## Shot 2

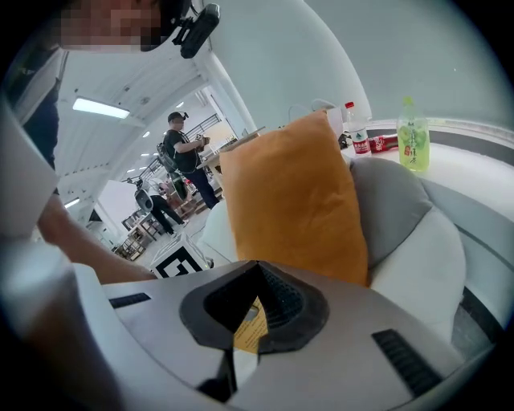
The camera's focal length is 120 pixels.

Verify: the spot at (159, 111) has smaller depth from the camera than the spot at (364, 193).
no
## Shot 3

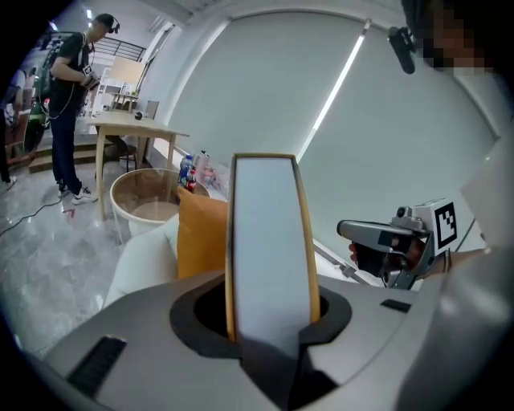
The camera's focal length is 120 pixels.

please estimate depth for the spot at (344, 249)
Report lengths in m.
~0.74 meters
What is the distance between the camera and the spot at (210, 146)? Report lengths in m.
~1.08 meters
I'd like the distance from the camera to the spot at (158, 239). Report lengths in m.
~0.34 meters
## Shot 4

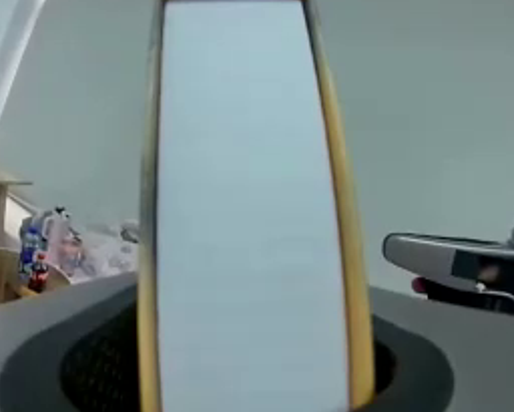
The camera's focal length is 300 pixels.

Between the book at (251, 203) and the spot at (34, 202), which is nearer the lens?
the book at (251, 203)
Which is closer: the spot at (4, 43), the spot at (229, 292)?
the spot at (229, 292)
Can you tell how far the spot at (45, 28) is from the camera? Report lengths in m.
~1.49 meters
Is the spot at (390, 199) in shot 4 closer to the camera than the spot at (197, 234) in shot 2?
yes
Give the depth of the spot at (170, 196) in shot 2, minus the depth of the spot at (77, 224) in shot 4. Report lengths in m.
1.45 meters
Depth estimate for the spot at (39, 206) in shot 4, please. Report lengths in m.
~1.55 meters
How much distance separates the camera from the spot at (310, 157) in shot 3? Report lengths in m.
~0.74 meters
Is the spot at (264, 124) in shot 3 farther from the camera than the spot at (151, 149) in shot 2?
no
